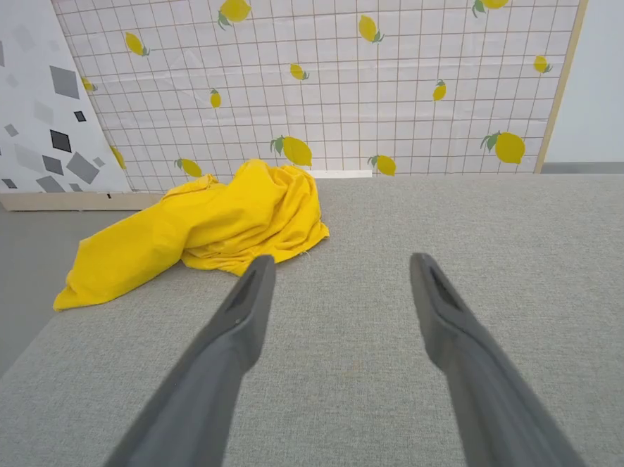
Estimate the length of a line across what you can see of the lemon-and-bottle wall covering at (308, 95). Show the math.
Actual size ≈ 121.8 cm
Opposite edges: (90, 95), (555, 95)
Size in pixels = 555 − 90 = 465 px
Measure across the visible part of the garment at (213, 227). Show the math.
Actual size ≈ 27.1 cm
Opposite edges: (67, 275), (317, 194)
Size in pixels = √((317 − 67)² + (275 − 194)²) = 263 px
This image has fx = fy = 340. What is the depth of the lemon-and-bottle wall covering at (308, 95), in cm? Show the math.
Depth = focal length × actual size ÷ size in pixels = 340 × 121.8 ÷ 465 = 89.1 cm
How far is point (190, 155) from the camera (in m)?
1.013
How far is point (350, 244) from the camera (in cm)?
34.2
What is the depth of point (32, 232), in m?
1.109
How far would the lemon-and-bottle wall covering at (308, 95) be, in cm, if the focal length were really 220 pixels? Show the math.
Depth = focal length × actual size ÷ size in pixels = 220 × 121.8 ÷ 465 = 57.6 cm
